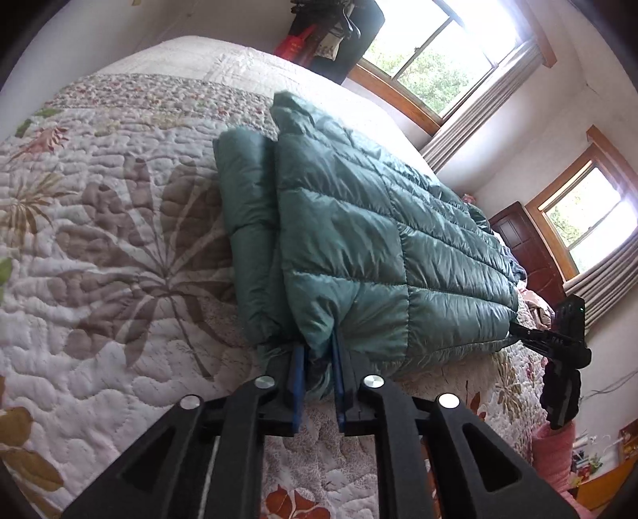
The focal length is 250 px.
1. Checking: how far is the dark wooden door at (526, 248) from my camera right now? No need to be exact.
Roughly 191 centimetres.
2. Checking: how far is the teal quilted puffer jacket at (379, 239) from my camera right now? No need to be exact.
Roughly 16 centimetres.
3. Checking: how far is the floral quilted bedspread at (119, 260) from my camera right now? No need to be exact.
Roughly 12 centimetres.
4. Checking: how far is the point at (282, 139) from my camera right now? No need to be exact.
Roughly 16 centimetres.
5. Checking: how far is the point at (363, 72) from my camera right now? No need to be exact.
Roughly 137 centimetres.
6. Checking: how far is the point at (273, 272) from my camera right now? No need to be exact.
Roughly 13 centimetres.
